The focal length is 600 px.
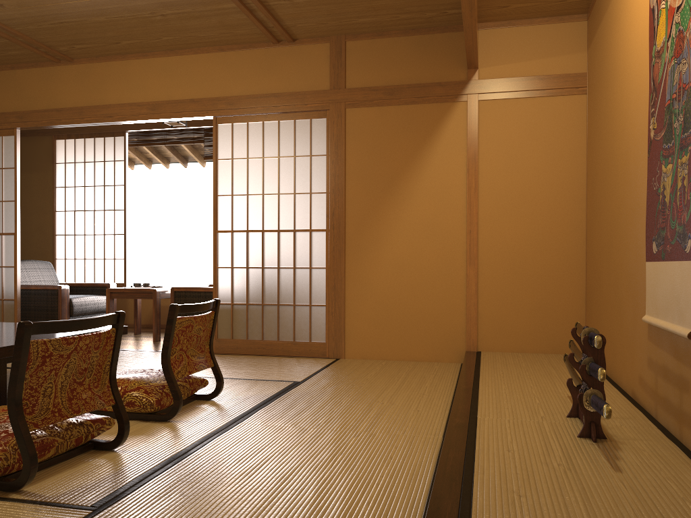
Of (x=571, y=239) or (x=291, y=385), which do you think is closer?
(x=291, y=385)

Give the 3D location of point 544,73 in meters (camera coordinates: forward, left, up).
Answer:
(4.28, -1.42, 1.41)

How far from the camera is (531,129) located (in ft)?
14.1

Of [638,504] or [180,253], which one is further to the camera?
[180,253]

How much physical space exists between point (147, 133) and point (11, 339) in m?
4.50

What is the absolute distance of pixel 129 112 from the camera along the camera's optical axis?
5033 millimetres

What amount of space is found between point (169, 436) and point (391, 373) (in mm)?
1812

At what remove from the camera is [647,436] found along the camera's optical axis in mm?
2224

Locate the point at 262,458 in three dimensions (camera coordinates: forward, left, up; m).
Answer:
(2.24, 0.31, -0.70)

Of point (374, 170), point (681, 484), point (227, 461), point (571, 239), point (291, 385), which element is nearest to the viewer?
point (681, 484)

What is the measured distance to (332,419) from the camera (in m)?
2.82

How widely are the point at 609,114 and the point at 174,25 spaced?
122 inches

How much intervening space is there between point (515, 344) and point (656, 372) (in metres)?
1.87

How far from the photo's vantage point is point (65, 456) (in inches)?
86.7

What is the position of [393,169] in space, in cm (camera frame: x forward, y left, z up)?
(454, -36, 77)

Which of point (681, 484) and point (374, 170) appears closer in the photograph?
point (681, 484)

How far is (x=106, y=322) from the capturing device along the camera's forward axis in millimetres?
2225

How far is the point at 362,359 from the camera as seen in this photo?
15.0ft

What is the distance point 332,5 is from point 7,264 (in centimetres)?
613

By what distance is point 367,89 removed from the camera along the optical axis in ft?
15.0

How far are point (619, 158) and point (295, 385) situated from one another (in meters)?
2.22

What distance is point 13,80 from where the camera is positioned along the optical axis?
5312mm

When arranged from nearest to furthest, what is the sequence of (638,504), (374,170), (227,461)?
1. (638,504)
2. (227,461)
3. (374,170)
